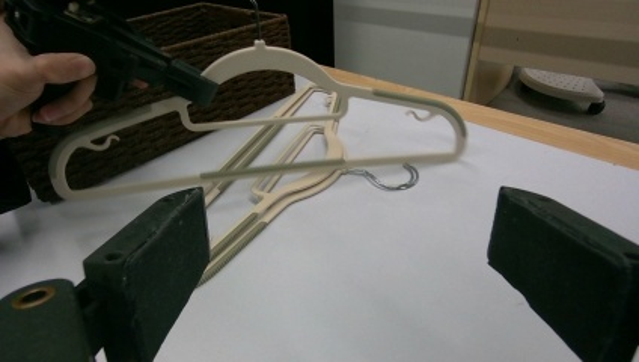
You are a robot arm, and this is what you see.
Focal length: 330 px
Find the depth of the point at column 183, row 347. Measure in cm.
Approx. 22.7 cm.
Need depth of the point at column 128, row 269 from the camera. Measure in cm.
Approx. 6.0 cm.
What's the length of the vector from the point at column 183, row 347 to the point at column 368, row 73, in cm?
Approx. 165.4 cm.
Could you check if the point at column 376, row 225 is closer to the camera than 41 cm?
Yes.
